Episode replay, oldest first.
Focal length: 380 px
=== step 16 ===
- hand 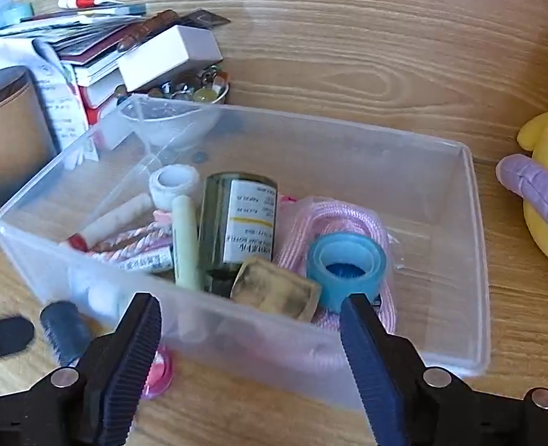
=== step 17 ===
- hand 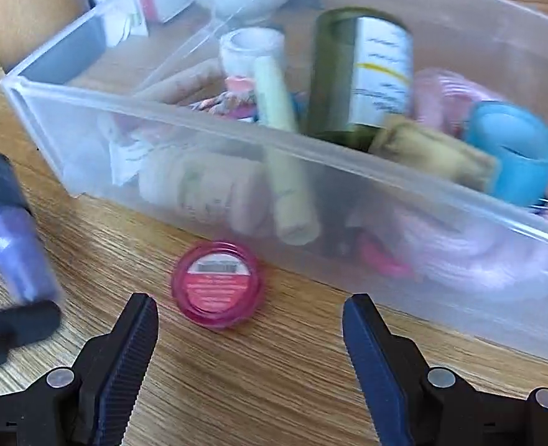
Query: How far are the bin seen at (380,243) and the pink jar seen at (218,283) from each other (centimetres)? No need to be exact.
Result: 6
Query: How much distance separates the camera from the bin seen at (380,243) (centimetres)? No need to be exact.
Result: 11
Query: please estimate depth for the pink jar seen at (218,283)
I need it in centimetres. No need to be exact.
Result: 14
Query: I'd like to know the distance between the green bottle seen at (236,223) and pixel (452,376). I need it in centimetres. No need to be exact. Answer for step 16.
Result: 14
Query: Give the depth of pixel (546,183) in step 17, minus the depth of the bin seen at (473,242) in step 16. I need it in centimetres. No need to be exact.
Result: -6
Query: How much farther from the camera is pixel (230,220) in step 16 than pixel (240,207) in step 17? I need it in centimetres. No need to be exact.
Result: 6
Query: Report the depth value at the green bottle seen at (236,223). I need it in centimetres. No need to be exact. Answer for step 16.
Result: 19
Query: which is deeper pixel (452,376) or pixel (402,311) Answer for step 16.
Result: pixel (402,311)
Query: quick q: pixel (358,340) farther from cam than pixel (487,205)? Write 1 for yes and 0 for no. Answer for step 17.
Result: 1
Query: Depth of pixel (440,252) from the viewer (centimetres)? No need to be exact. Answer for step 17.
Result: 10
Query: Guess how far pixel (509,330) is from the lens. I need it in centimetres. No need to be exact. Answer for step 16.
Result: 21
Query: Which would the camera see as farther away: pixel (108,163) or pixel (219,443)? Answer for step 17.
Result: pixel (108,163)
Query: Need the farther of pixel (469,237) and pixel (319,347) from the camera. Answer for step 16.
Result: pixel (469,237)
